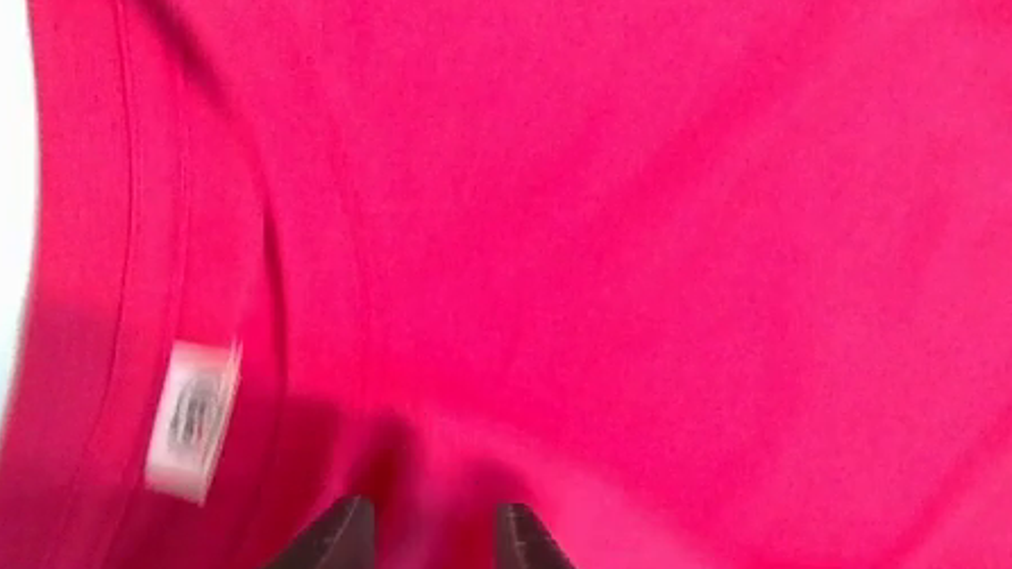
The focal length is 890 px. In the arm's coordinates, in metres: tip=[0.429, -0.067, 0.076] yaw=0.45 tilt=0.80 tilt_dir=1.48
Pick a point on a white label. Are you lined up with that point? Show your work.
White label: at (191, 413)
Going straight down, the gripper lands at: (316, 443)
Gap right in the picture ≈ -0.027 m
Gap up in the picture ≈ 0.009 m
Picture right, in the arm's axes = (cos(yaw), sin(yaw)) = (cos(0.45), sin(0.45)) = (0.900, 0.435)
Picture up, in the arm's axes = (-sin(yaw), cos(yaw)) = (-0.435, 0.900)
Move = gap right × picture right + gap up × picture up = -0.027 × (0.900, 0.435) + 0.009 × (-0.435, 0.900) = (-0.028, -0.004) m
New position = tip + move = (0.429, -0.067) + (-0.028, -0.004) = (0.401, -0.071) m
Distance to move = √((-0.028)² + (-0.004)²) = 0.028 m
Lined up (within 0.02 m)? 0.028 ≥ 0.02, so no
